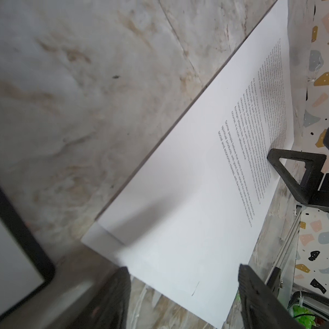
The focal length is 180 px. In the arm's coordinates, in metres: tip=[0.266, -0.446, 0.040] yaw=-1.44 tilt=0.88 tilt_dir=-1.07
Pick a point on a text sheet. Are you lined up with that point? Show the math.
Text sheet: pixel (181, 213)
Spot straight below the gripper: (149, 257)
Error right in the picture ≈ 0.029 m
Error up in the picture ≈ 0.017 m
Picture right, in the arm's axes = (cos(yaw), sin(yaw)) = (cos(-1.44), sin(-1.44)) = (0.130, -0.991)
Picture up, in the arm's axes = (-sin(yaw), cos(yaw)) = (0.991, 0.130)
Move = error right × picture right + error up × picture up = 0.029 × (0.130, -0.991) + 0.017 × (0.991, 0.130) = (0.021, -0.027) m
New position = tip + move = (0.266, -0.446) + (0.021, -0.027) = (0.287, -0.473) m
Length of the move = √(0.021² + (-0.027)²) = 0.034 m
Lined up (within 0.02 m)? 0.034 ≥ 0.02, so no
